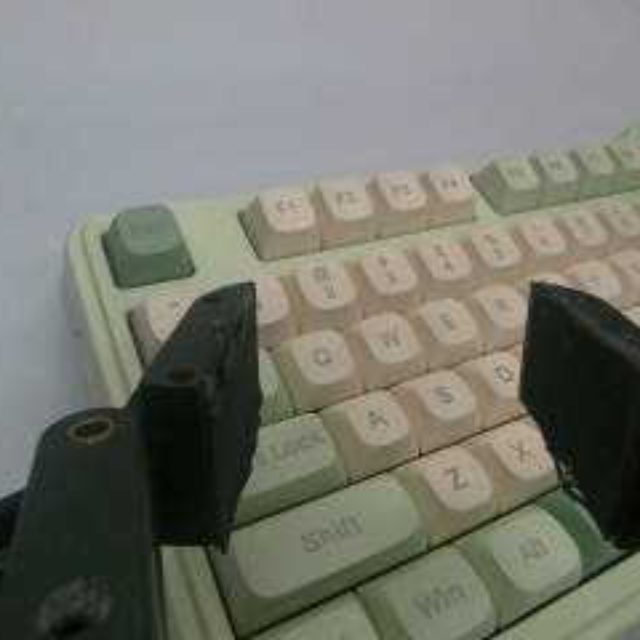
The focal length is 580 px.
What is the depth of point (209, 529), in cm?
7.3
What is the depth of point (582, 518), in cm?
12.4
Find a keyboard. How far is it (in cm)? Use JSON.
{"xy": [414, 534], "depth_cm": 11.3}
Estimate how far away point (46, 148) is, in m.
0.218
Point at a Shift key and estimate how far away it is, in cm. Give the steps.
Pixel: (308, 553)
Edges: (223, 591), (412, 504)
Size in pixels = √((412 - 223)² + (591 - 504)²) = 208 px
Physical size ≈ 3.9 cm
Distance from the camera = focal length · physical size / size in pixels = 580 · 3.9 / 208 = 10.9 cm
